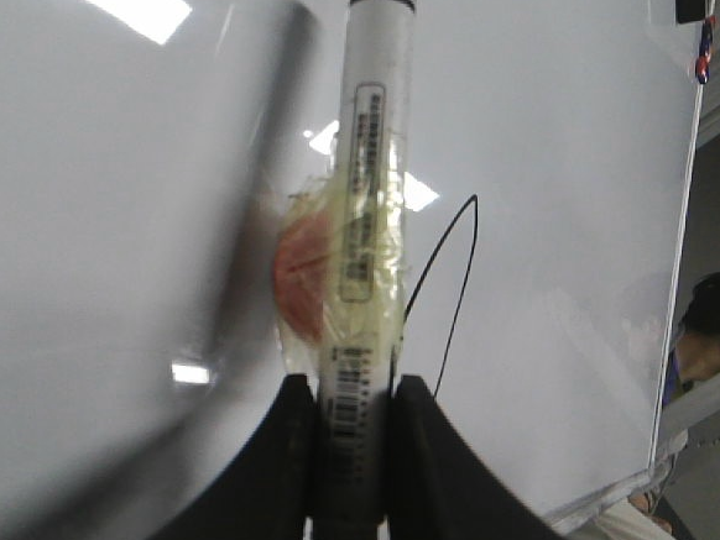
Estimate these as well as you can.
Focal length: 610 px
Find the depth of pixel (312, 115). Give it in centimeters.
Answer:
About 17.6 centimeters.
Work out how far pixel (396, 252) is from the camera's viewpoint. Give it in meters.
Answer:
Estimated at 0.113 meters.
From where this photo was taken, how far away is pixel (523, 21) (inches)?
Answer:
About 10.7 inches from the camera.
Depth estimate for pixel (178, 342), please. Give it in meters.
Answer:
The camera is 0.146 meters from pixel (178, 342).
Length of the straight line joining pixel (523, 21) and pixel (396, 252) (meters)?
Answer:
Around 0.203 meters, point to point.
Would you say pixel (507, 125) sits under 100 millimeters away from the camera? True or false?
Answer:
False.
